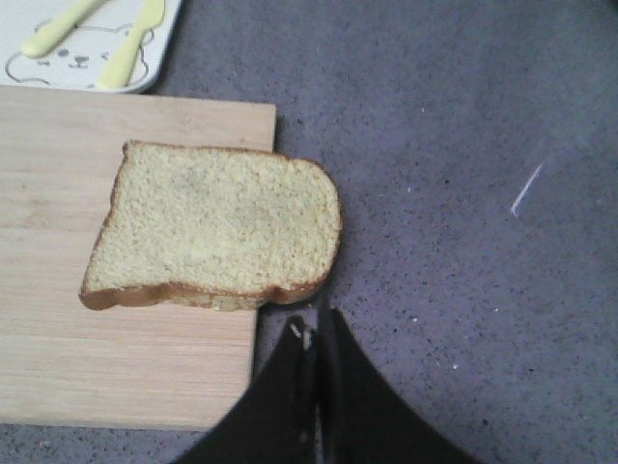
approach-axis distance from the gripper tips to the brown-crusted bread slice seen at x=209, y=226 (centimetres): 16.8
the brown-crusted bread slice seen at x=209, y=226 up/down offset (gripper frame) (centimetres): 3.3 down
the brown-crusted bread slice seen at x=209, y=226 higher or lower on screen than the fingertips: higher
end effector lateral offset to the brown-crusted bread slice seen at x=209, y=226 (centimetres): 6.3 left
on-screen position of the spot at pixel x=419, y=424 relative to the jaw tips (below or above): below
